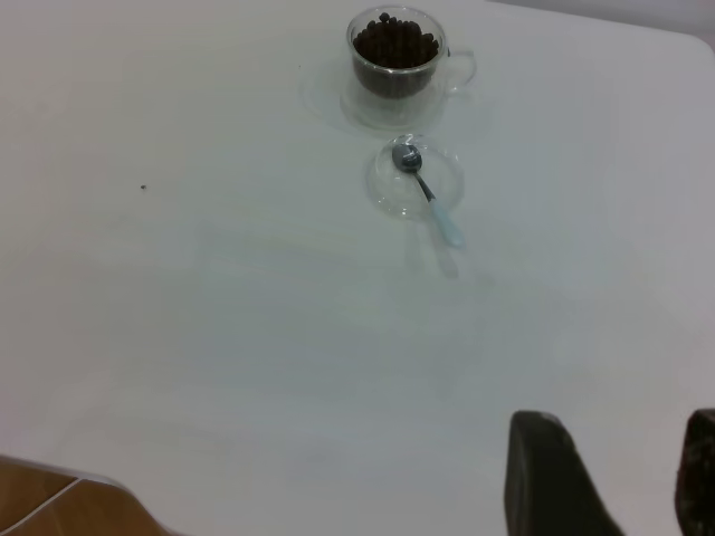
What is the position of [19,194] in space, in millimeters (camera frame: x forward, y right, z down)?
(556, -270, -65)

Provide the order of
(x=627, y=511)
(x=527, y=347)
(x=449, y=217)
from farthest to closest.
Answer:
(x=449, y=217) > (x=527, y=347) > (x=627, y=511)

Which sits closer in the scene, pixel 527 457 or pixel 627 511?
pixel 527 457

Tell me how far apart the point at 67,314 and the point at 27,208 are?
10.7 cm

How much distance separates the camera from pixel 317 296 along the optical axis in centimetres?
52.4

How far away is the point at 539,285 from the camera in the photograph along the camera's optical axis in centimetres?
53.8

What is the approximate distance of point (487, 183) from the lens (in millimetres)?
589

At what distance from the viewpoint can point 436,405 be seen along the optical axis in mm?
482

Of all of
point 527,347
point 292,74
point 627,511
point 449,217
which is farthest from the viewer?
point 292,74

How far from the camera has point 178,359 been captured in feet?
1.610

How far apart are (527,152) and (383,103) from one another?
13.8cm

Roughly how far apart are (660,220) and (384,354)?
0.883 feet

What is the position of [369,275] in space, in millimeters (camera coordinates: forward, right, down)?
(536, 13, 0)

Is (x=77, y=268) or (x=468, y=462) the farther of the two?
(x=77, y=268)

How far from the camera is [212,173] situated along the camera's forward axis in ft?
1.900

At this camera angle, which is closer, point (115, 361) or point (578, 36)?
point (115, 361)

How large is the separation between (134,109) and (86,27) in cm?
12.3

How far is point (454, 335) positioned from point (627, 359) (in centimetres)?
12.9

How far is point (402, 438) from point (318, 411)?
6.1 centimetres

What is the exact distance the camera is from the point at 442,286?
533 millimetres

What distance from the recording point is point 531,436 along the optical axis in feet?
0.363

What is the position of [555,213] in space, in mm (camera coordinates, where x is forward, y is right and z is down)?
(575, 171, -52)

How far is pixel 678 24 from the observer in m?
0.694
